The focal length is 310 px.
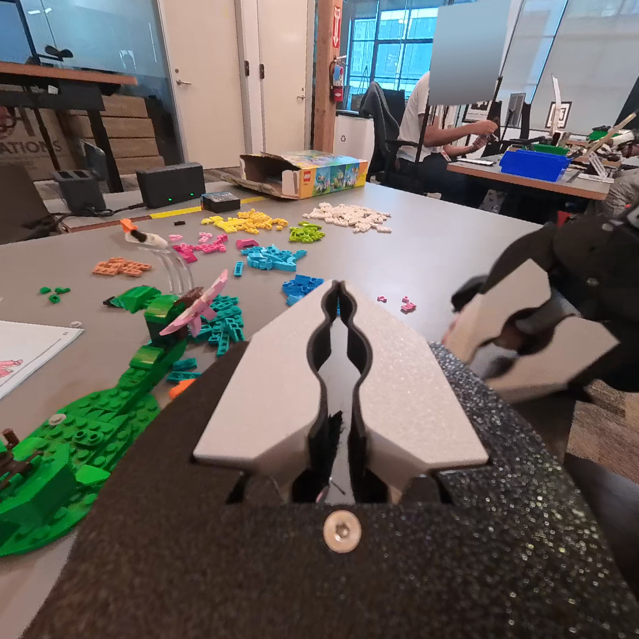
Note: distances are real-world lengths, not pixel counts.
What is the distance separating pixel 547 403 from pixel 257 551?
0.851ft

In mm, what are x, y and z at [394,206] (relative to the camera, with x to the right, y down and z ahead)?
(169, -252, 676)

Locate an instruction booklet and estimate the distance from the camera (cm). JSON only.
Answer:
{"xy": [15, 349], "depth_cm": 25.0}

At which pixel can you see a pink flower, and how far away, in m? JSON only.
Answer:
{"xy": [200, 308], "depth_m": 0.212}

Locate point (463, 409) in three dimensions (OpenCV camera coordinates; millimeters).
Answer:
(35, 21, 73)

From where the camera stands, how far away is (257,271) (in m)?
0.382

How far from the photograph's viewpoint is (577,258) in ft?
0.572

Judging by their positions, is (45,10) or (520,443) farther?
(45,10)

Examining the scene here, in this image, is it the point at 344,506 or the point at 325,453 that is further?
the point at 325,453

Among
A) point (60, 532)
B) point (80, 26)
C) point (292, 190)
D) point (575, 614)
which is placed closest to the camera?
point (575, 614)

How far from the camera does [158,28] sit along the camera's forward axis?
3.170 metres

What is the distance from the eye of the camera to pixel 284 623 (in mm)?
42

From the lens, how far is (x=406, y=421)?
0.071 m

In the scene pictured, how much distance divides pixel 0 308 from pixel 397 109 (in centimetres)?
271.9

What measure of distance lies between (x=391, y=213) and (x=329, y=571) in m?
0.649

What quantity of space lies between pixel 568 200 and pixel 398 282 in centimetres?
178.6

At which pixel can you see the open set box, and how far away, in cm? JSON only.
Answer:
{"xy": [305, 173], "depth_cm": 64.1}

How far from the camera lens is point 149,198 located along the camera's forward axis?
0.537m

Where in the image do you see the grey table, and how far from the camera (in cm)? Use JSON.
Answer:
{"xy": [430, 248], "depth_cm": 47.9}

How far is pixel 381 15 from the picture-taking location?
15.284ft

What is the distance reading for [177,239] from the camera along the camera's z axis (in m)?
0.442
